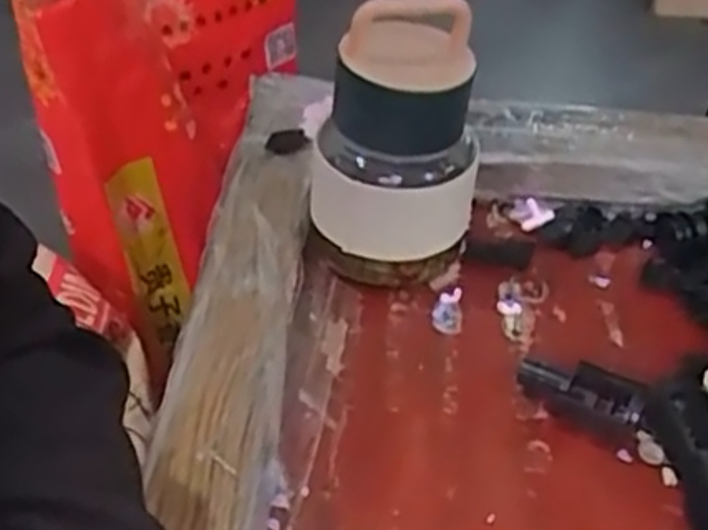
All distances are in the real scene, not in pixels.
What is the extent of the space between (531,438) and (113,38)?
2.002 ft

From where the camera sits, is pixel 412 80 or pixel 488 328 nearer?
pixel 412 80

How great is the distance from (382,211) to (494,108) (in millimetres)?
158

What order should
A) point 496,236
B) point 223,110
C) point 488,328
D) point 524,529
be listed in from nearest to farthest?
1. point 524,529
2. point 488,328
3. point 496,236
4. point 223,110

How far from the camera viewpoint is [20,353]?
282mm

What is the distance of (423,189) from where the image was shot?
0.431 metres

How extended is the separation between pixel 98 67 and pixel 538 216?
513mm

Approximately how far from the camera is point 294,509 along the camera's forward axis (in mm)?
369

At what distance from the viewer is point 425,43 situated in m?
0.441

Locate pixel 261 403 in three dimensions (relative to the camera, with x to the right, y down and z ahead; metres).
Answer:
(-0.037, 0.055, 0.388)

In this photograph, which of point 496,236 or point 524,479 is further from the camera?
point 496,236

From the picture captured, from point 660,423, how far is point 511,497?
71 mm

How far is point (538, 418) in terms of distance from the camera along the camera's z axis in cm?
41.3

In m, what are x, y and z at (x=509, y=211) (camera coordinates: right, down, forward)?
(0.085, -0.029, 0.530)

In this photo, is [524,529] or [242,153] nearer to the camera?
[524,529]

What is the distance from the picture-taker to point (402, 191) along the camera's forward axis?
432 mm

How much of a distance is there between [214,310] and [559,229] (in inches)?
7.57

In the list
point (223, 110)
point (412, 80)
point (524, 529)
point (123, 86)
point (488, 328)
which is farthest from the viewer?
point (223, 110)

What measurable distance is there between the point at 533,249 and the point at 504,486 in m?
0.161

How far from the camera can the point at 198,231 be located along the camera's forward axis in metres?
1.030

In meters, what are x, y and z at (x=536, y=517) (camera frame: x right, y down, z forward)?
(0.071, 0.098, 0.375)

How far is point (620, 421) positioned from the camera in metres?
0.400

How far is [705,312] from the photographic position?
0.468 m
